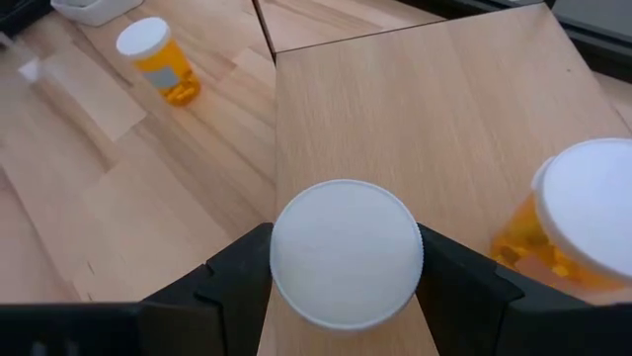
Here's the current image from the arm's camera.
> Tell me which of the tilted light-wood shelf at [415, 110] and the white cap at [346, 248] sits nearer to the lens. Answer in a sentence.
The closer one is the white cap.
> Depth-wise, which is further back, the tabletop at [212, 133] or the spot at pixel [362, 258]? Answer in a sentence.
The tabletop at [212, 133] is farther.
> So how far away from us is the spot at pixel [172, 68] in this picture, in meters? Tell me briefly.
Approximately 0.278 m.
